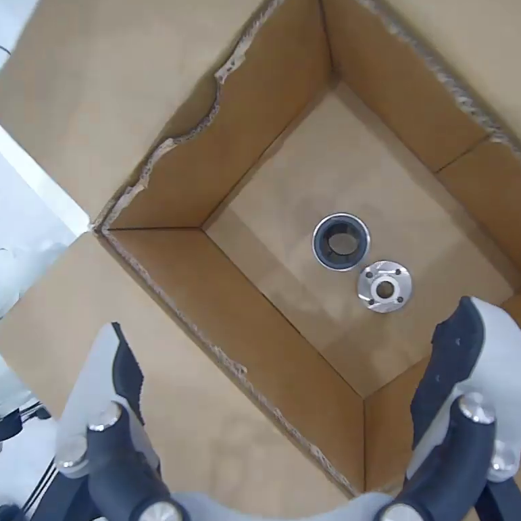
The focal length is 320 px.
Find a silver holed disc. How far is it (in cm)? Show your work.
Location: (384, 287)
Edge pixels: (357, 286), (411, 286)
Size in the image = 411 - 357 = 54 px
Actual size: about 5.8 cm
Distance from the camera = focal length * actual size / size in the image = 320 * 5.8 / 54 = 34.4 cm
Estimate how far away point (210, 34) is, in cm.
18.7
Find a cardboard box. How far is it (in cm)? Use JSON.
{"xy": [211, 109], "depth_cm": 22.2}
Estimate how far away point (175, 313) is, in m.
0.25
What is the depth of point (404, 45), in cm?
17.0
